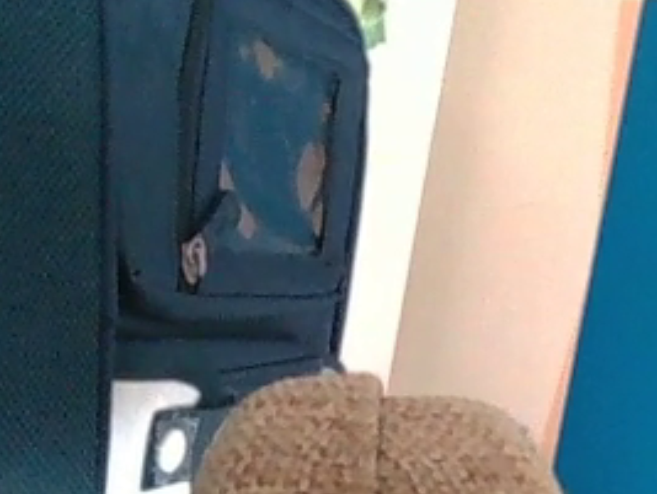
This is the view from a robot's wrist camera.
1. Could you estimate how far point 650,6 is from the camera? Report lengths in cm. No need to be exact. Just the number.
74
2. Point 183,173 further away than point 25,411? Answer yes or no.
yes
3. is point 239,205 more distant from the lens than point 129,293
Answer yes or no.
yes
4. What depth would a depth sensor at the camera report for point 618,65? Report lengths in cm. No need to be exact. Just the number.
75
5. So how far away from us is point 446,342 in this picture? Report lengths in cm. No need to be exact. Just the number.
78
